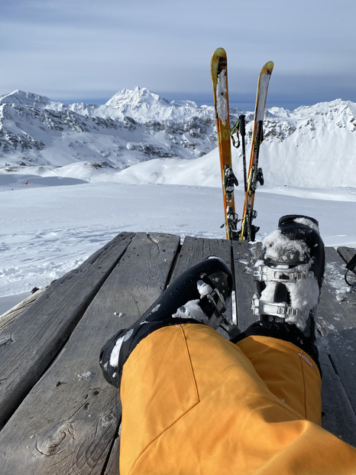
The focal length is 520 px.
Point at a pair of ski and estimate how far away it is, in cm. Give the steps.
Location: (226, 148)
Edges: (221, 48), (243, 239)
Span in pixels = √((243 − 221)² + (239 − 48)²) = 192 px
Actual span ≈ 140.0 cm
Depth = focal length × actual span ÷ span in pixels = 520 × 140.0 ÷ 192 = 379.2 cm
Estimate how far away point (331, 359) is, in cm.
194.1
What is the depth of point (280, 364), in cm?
170.8
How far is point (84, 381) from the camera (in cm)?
187.5
